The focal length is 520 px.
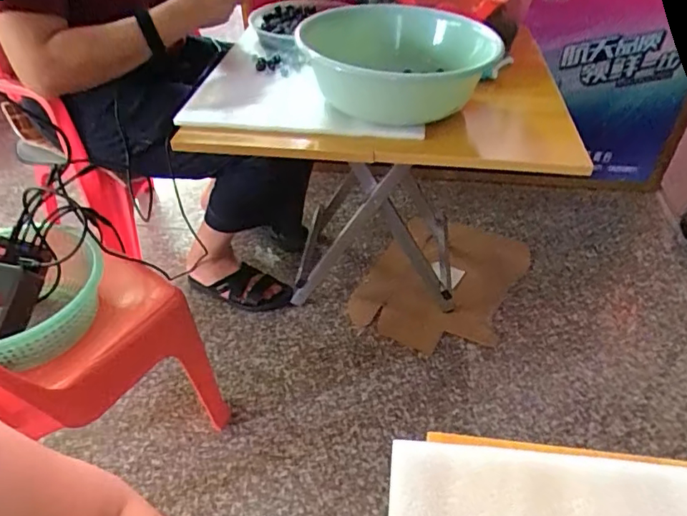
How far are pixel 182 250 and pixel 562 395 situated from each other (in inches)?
36.55

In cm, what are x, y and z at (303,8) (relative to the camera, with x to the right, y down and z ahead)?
(-8.0, -50.4, 104.8)

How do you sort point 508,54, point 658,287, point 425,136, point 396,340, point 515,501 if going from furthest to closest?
point 658,287, point 396,340, point 508,54, point 425,136, point 515,501

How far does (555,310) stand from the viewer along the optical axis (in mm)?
1157

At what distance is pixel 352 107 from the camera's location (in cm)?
77.5

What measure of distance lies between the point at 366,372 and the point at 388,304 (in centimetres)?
18.4

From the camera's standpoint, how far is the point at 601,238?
4.420 ft

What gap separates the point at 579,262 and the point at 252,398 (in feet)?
2.769

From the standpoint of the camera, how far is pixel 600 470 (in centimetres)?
34.4

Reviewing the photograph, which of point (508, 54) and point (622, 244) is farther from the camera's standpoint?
point (622, 244)

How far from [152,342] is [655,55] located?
4.361ft

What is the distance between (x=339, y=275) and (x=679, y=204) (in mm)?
972

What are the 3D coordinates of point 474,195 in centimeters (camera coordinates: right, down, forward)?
(37.6, -17.9, 148.0)

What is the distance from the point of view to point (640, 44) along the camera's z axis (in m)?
1.256

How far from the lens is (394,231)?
4.383 feet

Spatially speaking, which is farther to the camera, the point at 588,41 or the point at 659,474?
the point at 588,41

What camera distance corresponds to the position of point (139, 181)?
1.020 m

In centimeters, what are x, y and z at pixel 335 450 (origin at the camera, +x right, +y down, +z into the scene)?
(-1.5, 34.0, 91.6)

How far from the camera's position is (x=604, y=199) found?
1462mm

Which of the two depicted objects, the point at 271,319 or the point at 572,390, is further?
the point at 271,319

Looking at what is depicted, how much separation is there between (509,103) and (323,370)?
0.664m

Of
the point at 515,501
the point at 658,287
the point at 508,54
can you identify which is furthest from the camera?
the point at 658,287

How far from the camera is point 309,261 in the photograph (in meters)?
1.214
